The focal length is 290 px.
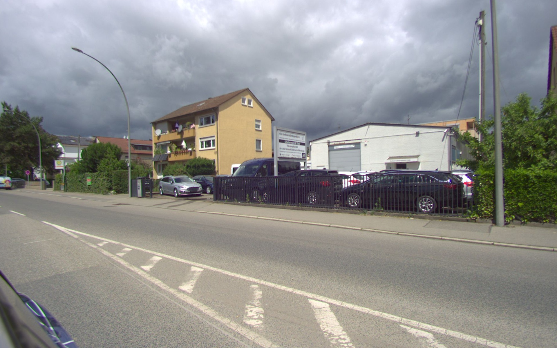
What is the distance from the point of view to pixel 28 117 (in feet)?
147

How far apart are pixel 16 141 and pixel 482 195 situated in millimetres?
57726

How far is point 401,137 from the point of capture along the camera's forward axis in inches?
1153

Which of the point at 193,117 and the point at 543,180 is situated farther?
the point at 193,117

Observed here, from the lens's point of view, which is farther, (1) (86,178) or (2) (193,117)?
(2) (193,117)

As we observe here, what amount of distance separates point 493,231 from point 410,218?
235 centimetres

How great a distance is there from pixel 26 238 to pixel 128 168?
15058 mm

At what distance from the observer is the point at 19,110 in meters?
45.3

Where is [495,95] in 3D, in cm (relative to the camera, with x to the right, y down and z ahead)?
(602, -206, 787)

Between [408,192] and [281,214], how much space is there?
4.66 m

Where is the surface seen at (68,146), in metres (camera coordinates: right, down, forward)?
(-52.98, -6.51, 74.48)

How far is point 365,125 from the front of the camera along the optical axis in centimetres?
3162

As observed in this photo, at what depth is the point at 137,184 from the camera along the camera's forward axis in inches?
830

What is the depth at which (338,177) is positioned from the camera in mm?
11232

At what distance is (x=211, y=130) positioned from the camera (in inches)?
1354

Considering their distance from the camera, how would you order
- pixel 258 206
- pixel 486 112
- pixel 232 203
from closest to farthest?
pixel 486 112 < pixel 258 206 < pixel 232 203

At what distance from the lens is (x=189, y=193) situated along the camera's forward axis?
20026 mm

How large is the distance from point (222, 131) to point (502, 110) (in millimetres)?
29025

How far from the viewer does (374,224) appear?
8.79 m

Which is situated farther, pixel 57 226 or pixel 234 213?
pixel 234 213

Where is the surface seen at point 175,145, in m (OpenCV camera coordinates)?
(-14.08, -3.82, 41.17)

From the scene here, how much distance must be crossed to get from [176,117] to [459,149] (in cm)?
3421

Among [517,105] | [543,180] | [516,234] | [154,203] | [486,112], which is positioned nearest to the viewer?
[516,234]
